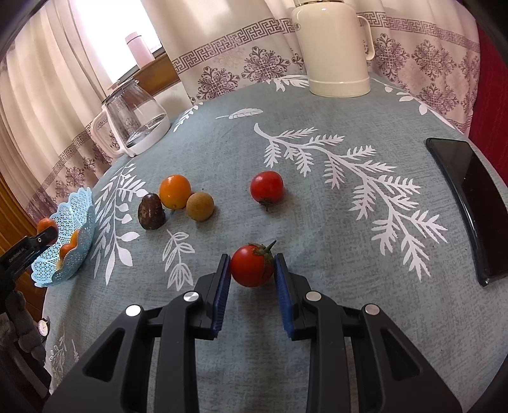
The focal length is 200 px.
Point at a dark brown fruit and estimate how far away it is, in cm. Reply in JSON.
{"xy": [151, 212], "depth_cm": 19.0}
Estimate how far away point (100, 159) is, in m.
0.663
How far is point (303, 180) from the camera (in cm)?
17.2
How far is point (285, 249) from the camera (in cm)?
13.7
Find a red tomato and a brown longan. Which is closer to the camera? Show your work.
Red tomato: at (252, 265), depth ≈ 10.7 cm
Brown longan: at (200, 206), depth ≈ 17.6 cm
Compare the depths: 10.7 < 17.6
Answer: red tomato
